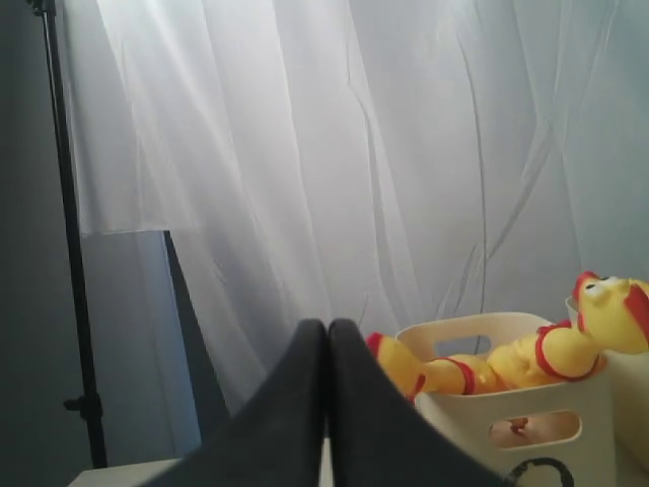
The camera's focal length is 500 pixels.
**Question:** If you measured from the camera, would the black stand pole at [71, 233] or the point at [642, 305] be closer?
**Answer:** The point at [642, 305].

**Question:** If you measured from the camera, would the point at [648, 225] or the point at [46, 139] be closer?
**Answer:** The point at [648, 225].

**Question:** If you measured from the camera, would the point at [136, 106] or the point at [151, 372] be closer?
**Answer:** The point at [136, 106].

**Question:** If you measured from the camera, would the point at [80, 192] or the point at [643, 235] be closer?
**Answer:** The point at [643, 235].

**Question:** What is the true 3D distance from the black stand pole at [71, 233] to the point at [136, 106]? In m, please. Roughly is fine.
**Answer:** 0.25 m.

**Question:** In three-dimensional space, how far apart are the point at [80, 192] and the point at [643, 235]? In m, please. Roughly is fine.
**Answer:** 0.95 m.

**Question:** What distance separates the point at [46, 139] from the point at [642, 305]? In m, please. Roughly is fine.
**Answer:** 0.99 m.

